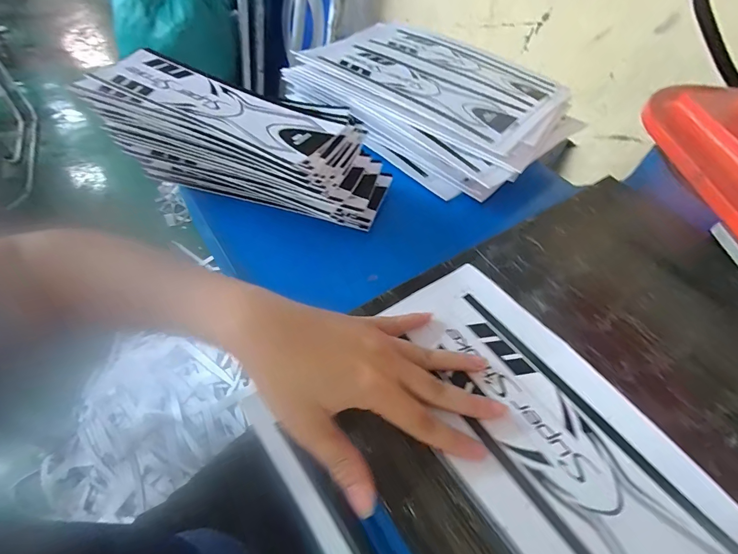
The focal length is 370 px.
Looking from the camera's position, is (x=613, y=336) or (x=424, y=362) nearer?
(x=424, y=362)

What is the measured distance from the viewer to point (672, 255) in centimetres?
38.7

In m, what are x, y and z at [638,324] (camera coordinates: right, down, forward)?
(0.236, 0.041, 0.320)

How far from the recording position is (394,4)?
1.318 meters

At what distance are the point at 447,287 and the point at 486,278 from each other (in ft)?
0.136

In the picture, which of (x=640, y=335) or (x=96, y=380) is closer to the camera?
(x=640, y=335)

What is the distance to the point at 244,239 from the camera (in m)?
0.503

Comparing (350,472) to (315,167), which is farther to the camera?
(315,167)

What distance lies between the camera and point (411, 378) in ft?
0.781

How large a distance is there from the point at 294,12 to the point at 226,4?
0.322 meters

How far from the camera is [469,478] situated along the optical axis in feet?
0.747

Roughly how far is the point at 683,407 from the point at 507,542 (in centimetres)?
17.7

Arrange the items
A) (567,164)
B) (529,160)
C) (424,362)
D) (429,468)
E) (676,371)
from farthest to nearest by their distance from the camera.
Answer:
(567,164) > (529,160) > (676,371) > (424,362) > (429,468)

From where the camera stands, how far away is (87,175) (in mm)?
2118

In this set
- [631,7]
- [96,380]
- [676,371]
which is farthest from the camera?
[96,380]

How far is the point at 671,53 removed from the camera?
28.32 inches

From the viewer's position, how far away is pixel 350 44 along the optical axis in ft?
1.761

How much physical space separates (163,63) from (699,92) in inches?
24.68

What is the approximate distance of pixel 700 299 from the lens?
34.6 centimetres

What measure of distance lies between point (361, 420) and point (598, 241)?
1.030 ft

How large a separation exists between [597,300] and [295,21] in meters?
1.801

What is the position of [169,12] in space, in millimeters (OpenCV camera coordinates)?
(-788, -1045, 1443)

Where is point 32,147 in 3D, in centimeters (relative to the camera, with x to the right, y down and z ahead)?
(-195.2, -74.9, 211.7)
